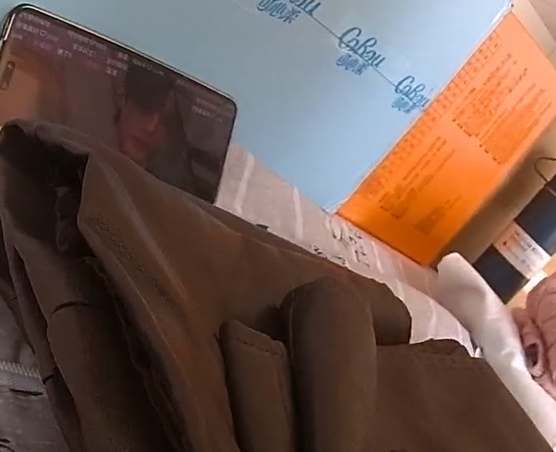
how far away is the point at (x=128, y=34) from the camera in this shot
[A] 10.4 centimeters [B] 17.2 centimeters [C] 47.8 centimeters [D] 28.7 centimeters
D
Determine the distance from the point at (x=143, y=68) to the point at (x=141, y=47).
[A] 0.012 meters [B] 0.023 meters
A
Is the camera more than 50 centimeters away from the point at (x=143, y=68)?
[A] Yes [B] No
B
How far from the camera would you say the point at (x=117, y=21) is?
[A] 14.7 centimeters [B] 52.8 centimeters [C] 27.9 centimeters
C
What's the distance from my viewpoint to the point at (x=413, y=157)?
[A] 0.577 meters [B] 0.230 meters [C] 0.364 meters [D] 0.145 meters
A
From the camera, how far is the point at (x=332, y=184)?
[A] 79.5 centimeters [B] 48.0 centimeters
B
